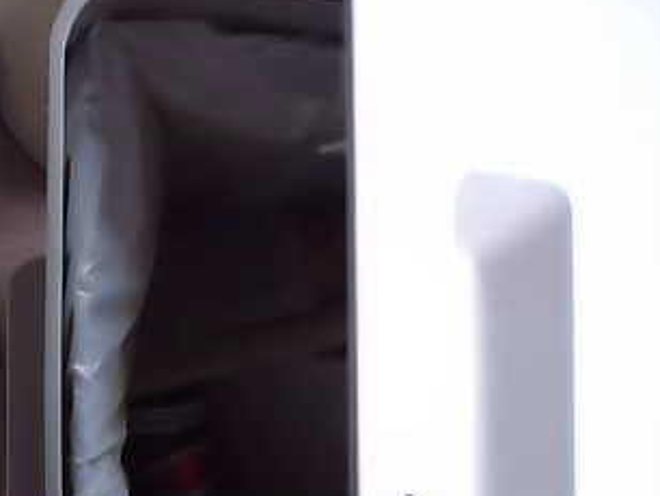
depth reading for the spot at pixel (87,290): 267 mm
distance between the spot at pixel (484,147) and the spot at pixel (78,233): 140 mm
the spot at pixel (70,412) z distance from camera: 257 mm
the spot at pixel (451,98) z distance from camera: 159 mm
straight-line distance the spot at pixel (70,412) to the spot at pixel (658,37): 169 mm
